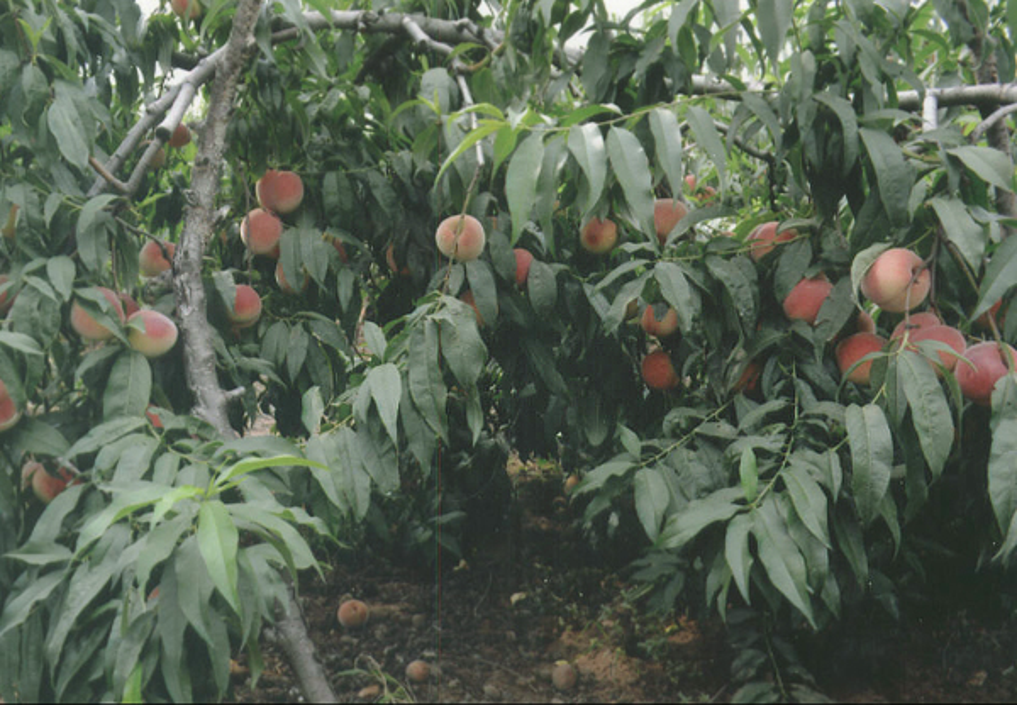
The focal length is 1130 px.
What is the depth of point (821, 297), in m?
1.343
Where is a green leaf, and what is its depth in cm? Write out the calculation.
Pixel: (782, 558)
Edges: (760, 507), (812, 627)
Size in the image = √((812 − 760)² + (627 − 507)²) = 131 px
Physical size ≈ 12.8 cm
Depth = focal length × physical size / size in the image = 1130 × 12.8 / 131 = 110.4 cm
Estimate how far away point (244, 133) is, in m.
1.625
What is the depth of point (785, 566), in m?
1.094
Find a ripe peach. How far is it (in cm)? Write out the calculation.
Pixel: (897, 280)
Edges: (861, 292), (929, 272)
Size in the image = √((929 − 861)² + (292 − 272)²) = 71 px
Physical size ≈ 7.7 cm
Depth = focal length × physical size / size in the image = 1130 × 7.7 / 71 = 122.5 cm
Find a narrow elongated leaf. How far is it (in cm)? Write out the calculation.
Pixel: (928, 409)
Edges: (911, 351), (941, 471)
Size in the image = √((941 − 911)² + (471 − 351)²) = 124 px
Physical size ≈ 12.1 cm
Depth = focal length × physical size / size in the image = 1130 × 12.1 / 124 = 110.3 cm
